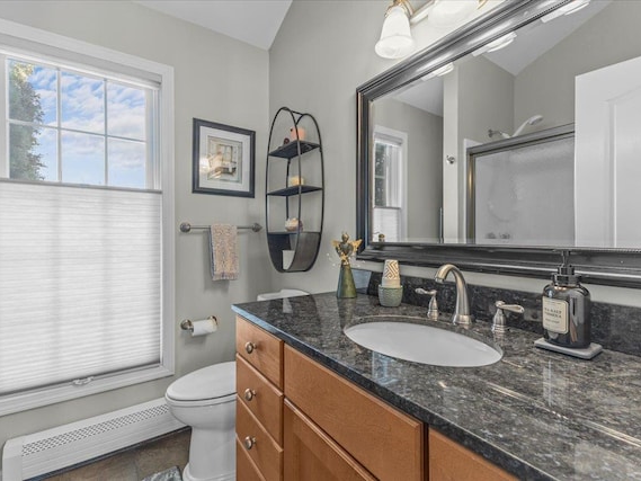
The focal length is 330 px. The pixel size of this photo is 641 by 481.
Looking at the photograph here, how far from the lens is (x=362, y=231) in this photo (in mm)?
1580

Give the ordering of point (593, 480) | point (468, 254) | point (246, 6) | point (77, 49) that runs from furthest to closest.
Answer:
1. point (246, 6)
2. point (77, 49)
3. point (468, 254)
4. point (593, 480)

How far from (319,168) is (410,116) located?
0.67 metres

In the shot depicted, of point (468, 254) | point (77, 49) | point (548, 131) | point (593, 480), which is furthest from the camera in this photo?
point (77, 49)

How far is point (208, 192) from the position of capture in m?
2.17

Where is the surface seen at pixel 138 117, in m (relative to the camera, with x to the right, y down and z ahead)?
(-1.11, -0.75, 2.02)

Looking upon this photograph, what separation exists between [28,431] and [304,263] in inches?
64.0

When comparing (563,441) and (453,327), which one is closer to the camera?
(563,441)

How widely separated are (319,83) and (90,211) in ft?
4.79

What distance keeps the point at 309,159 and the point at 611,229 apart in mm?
1489

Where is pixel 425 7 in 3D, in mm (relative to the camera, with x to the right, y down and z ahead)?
(396, -881, 1255)

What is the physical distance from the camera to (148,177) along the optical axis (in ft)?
6.69

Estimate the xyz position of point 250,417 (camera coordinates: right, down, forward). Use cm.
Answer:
(-25, 62, 117)

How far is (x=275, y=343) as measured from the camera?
1.00 meters

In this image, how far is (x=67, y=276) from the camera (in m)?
1.77

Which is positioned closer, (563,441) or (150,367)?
(563,441)

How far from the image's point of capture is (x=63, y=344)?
1.76 metres

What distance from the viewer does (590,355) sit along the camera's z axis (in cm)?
71

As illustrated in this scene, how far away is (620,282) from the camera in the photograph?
2.55 ft

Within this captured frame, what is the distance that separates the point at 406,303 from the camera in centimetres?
132

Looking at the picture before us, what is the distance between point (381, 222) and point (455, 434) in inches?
42.2

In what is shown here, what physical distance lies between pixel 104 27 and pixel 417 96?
5.88ft

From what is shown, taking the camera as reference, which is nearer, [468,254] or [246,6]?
[468,254]
